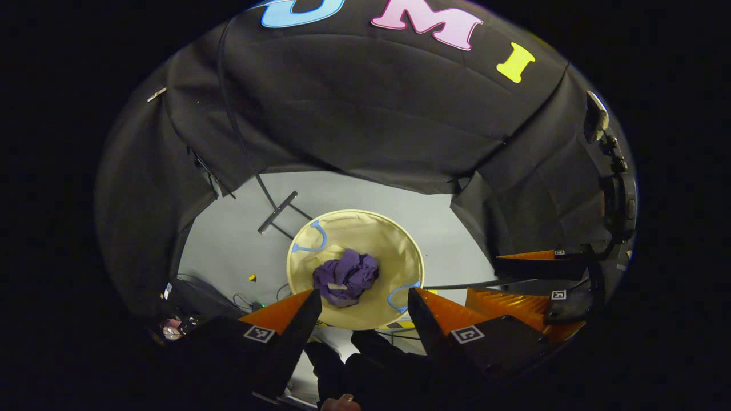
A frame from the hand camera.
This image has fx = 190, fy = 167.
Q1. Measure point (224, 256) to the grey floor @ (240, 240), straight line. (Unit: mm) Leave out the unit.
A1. 155

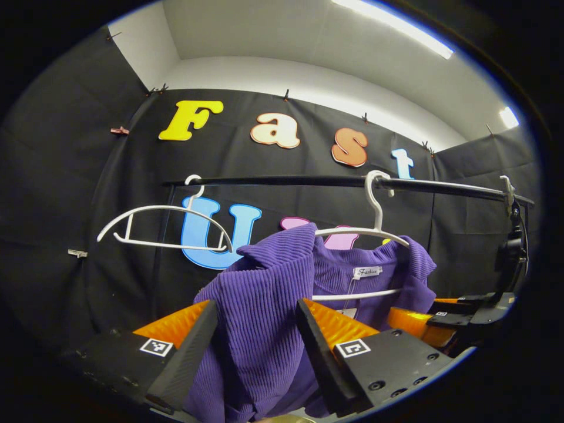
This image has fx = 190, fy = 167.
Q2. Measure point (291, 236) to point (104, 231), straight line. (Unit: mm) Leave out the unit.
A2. 317

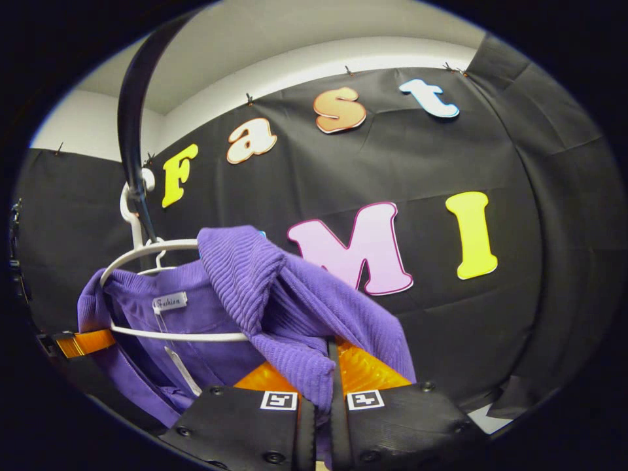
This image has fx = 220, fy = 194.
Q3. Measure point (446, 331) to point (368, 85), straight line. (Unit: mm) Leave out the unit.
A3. 1053

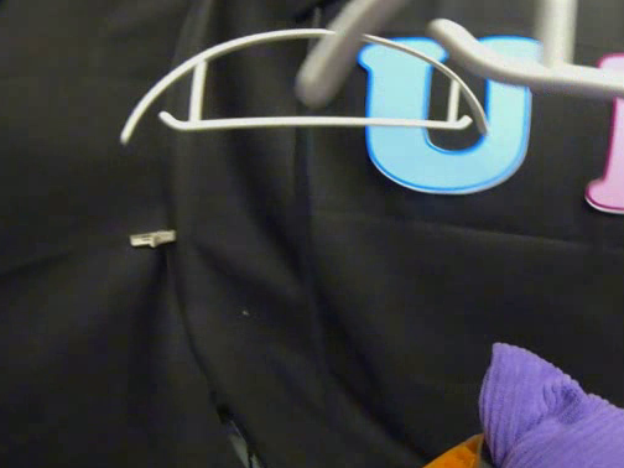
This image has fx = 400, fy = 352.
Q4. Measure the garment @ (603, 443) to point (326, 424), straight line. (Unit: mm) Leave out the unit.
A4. 1020

